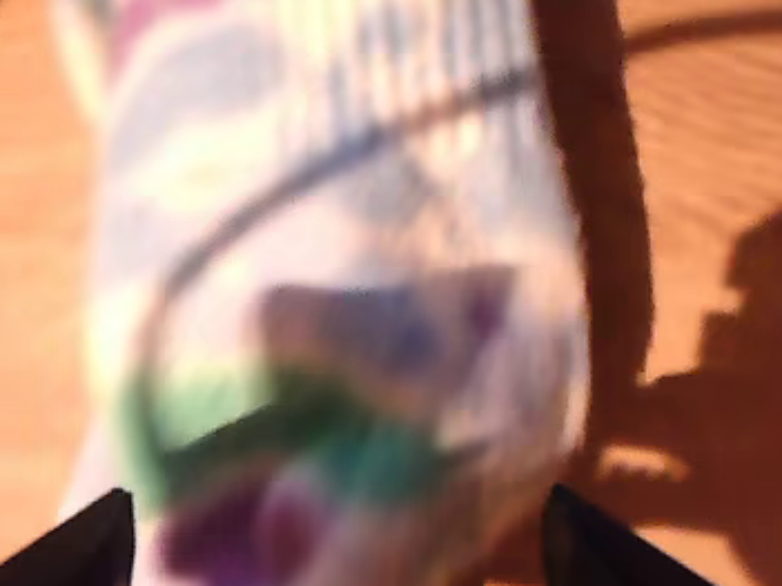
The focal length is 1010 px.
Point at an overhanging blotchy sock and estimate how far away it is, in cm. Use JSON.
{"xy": [335, 215], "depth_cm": 13.3}
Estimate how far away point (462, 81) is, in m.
0.13
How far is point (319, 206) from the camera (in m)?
0.13
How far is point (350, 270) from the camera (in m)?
0.13
